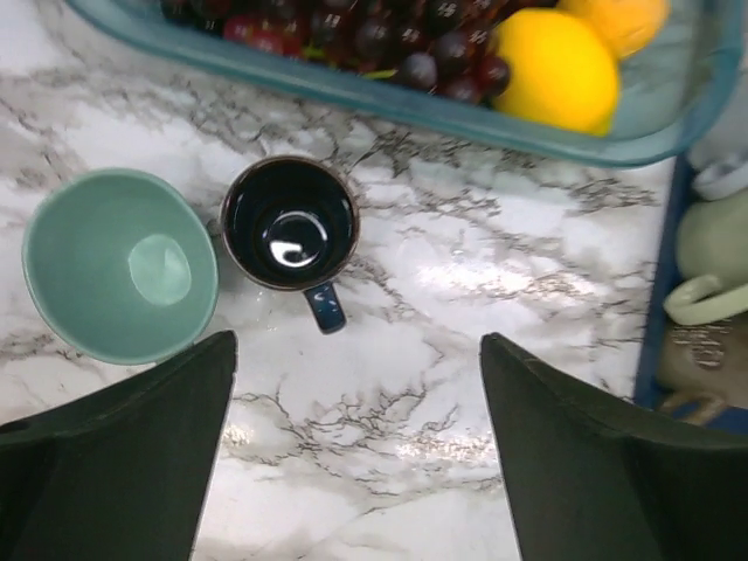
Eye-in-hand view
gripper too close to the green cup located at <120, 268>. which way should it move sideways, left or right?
right
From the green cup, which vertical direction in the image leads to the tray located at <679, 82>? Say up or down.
up
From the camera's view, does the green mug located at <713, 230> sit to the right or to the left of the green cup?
right
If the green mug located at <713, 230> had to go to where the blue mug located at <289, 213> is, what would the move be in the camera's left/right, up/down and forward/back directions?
left by 27.6 centimetres, up by 0.7 centimetres, back by 2.4 centimetres
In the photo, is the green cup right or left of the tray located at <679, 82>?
left
